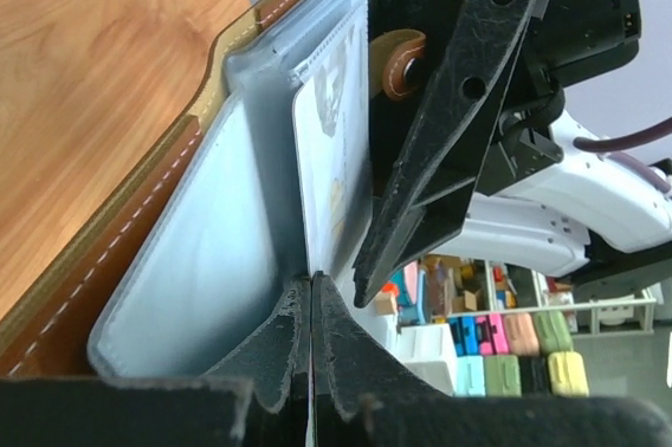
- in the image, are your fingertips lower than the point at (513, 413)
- No.
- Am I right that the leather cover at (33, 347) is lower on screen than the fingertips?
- Yes.
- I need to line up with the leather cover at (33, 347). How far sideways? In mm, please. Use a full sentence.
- The lateral shift required before the jaws line up with the leather cover at (33, 347) is 40 millimeters to the left.
